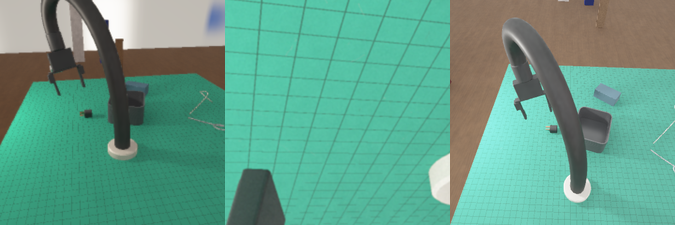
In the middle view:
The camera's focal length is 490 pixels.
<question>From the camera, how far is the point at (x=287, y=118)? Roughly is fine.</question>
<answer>315 millimetres</answer>
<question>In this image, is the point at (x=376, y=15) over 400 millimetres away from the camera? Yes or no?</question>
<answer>No</answer>
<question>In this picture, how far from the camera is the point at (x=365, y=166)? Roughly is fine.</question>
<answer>387 millimetres</answer>
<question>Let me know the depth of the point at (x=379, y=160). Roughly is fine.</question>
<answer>379 millimetres</answer>
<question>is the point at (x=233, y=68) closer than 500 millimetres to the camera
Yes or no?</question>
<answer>Yes</answer>
